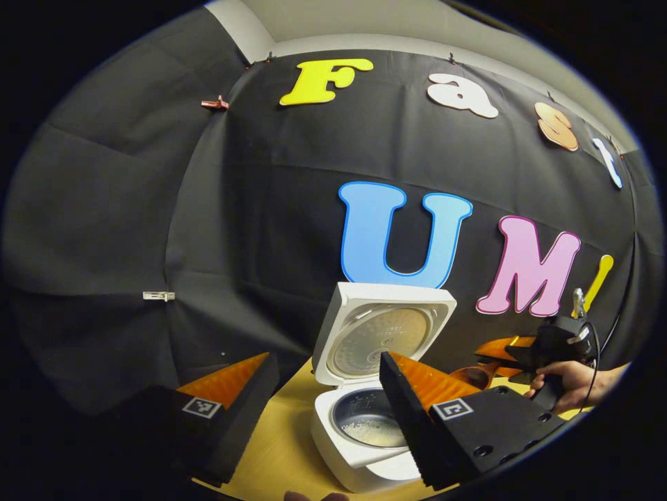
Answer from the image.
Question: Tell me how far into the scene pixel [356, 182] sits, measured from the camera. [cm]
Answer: roughly 53.2 cm

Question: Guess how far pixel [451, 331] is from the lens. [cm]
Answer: roughly 53.9 cm

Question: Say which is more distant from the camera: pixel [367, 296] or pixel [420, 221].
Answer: pixel [420, 221]

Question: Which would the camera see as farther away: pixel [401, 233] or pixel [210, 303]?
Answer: pixel [210, 303]

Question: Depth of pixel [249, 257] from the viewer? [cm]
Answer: roughly 63.6 cm

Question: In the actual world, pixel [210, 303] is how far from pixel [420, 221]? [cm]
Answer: roughly 67.3 cm

